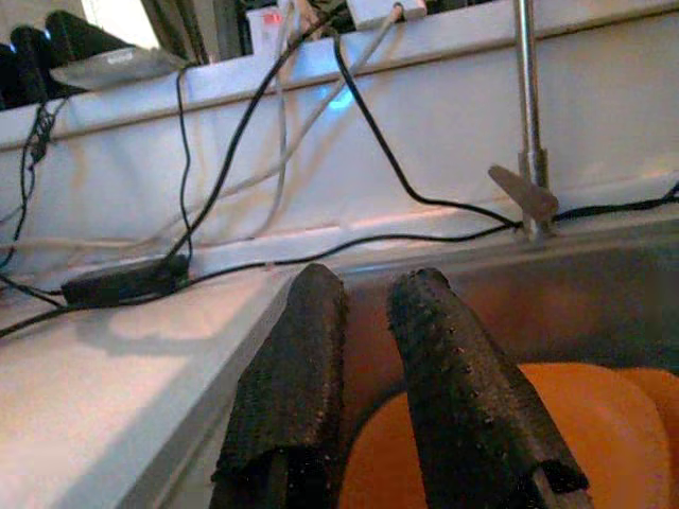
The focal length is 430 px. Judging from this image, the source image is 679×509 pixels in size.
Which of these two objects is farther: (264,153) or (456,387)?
(264,153)

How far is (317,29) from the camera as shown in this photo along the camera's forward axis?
44.2 centimetres

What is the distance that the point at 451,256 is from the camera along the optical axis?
42.9cm

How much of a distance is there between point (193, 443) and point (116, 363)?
15.4 cm

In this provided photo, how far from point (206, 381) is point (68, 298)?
0.33m

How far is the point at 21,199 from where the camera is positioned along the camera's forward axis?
1.775ft

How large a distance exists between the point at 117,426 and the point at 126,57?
14.75 inches

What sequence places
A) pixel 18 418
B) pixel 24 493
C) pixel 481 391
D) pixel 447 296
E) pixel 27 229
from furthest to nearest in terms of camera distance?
pixel 27 229
pixel 18 418
pixel 24 493
pixel 447 296
pixel 481 391

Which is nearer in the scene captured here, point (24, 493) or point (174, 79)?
point (24, 493)

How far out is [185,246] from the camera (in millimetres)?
525

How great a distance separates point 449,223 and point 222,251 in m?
0.27

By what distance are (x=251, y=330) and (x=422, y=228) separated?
23.9cm

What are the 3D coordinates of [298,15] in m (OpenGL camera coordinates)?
(-0.042, 0.245, -0.438)

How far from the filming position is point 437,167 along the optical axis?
18.69 inches

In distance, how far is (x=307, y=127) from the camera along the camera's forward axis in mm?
439

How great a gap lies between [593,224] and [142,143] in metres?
0.52

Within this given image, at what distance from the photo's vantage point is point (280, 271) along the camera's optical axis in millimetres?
491

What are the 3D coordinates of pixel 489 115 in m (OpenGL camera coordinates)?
(0.161, 0.147, -0.453)

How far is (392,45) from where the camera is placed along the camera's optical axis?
1.430 feet

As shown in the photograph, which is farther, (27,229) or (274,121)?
(27,229)

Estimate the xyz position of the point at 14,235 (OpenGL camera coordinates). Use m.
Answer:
(-0.426, 0.021, -0.554)

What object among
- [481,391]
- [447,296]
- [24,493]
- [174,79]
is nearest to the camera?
[481,391]

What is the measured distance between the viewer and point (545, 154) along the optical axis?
421 millimetres
